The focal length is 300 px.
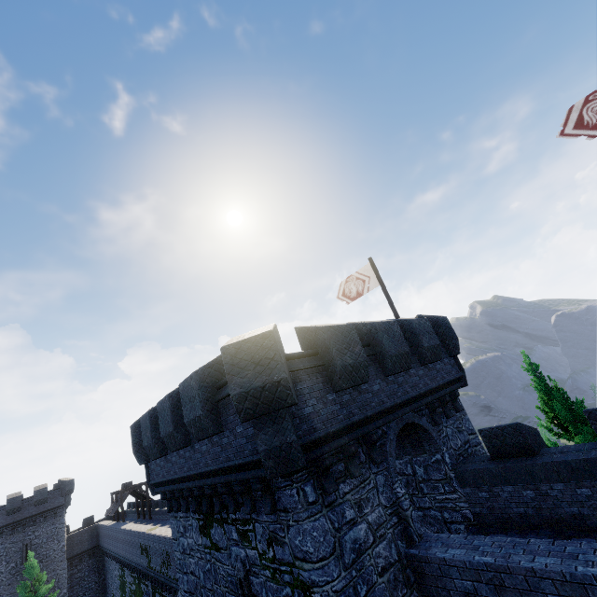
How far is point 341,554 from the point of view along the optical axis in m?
6.73

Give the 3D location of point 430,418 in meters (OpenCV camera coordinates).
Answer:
(4.95, 4.49, 11.19)

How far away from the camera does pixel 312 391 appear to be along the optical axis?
7.81 meters

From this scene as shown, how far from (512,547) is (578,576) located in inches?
52.2

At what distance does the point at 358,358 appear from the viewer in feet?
28.7

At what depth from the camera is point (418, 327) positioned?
11852 mm

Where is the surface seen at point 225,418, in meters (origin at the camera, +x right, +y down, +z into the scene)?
(-2.01, 3.29, 8.20)

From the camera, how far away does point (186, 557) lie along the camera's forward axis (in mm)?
11461

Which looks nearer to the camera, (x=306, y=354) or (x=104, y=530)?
(x=306, y=354)

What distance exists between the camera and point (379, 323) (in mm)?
10312

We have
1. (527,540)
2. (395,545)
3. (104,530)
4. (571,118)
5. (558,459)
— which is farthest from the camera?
(104,530)

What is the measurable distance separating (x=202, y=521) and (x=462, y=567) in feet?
26.5

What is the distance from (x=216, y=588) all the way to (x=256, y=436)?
6.94 metres

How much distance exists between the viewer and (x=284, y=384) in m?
6.85

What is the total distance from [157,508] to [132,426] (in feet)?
101

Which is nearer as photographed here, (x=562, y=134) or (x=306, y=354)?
(x=306, y=354)

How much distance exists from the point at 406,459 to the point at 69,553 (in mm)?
52593

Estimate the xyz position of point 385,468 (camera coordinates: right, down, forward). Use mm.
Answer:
(2543, 4964, 8703)

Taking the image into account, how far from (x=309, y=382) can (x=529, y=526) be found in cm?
789

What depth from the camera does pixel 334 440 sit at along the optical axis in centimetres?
767

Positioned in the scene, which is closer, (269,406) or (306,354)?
(269,406)

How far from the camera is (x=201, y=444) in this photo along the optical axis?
9.36 meters

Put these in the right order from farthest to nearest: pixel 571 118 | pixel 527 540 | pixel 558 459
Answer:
pixel 571 118 → pixel 558 459 → pixel 527 540
